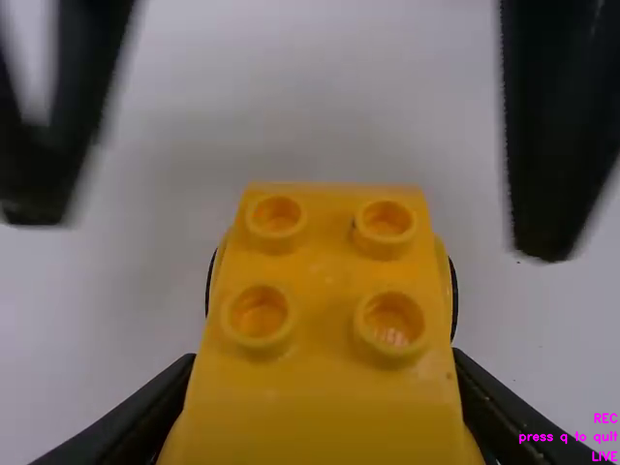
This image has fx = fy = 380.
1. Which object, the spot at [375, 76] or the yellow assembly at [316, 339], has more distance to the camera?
the spot at [375, 76]
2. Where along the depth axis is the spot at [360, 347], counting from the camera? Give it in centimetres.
around 6.2 centimetres
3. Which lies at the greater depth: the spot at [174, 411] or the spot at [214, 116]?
the spot at [214, 116]
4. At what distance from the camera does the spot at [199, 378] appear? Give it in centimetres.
around 6.2 centimetres
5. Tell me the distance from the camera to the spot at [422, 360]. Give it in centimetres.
around 6.2 centimetres
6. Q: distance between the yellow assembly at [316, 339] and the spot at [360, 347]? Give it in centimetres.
around 0.8 centimetres
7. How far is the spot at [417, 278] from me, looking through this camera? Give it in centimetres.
around 7.1 centimetres
